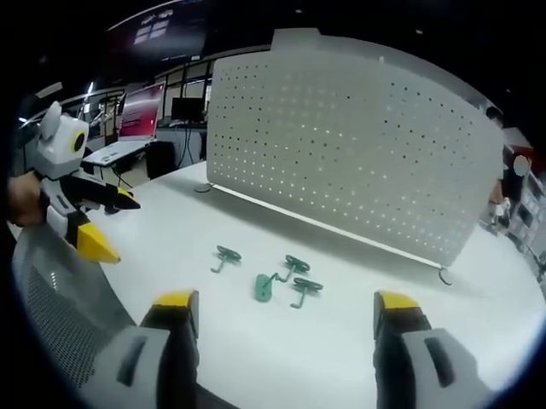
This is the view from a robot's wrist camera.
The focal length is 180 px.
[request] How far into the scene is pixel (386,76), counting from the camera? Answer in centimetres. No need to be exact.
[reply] Approximately 22 cm
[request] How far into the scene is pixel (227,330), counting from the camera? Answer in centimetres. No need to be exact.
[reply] Approximately 18 cm
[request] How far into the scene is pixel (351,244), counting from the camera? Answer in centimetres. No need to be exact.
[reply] Approximately 36 cm
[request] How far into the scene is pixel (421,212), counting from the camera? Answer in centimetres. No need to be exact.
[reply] Approximately 29 cm
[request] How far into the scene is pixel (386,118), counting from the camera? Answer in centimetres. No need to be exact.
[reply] Approximately 26 cm
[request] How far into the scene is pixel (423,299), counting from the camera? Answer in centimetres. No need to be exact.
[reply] Approximately 23 cm
